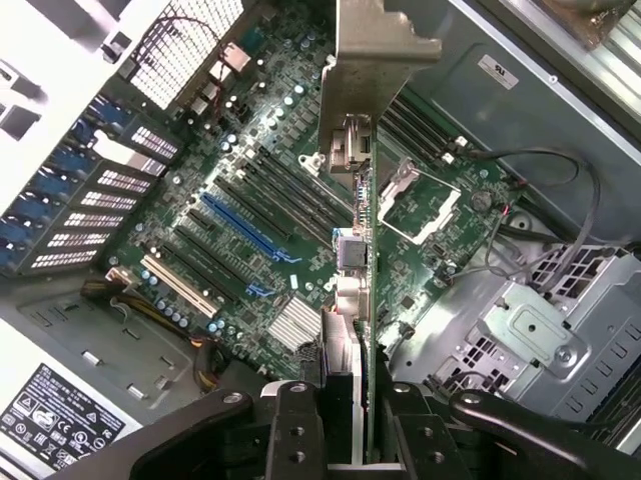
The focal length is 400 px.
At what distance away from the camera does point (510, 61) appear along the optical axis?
26.2 cm

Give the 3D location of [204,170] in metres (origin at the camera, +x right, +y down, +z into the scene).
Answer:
(-0.111, -0.072, 0.382)

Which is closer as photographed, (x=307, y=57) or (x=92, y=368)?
(x=92, y=368)

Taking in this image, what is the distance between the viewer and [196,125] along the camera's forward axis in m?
0.378

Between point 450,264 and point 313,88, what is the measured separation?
218 mm

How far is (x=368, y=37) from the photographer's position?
0.290ft

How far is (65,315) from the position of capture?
0.287 meters

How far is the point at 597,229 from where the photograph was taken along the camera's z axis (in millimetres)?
369

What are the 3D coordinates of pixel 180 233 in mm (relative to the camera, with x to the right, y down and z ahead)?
(-132, -11, 375)

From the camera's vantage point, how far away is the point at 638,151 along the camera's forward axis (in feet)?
0.815

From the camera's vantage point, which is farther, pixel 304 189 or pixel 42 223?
pixel 304 189

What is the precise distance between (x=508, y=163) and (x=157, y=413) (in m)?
0.369

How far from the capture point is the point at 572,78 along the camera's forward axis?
0.238 meters

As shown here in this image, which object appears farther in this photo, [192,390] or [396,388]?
[192,390]

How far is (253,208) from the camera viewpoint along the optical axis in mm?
374

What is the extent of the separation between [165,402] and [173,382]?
30 mm

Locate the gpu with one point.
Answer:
(363, 235)

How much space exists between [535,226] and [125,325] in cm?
40.7
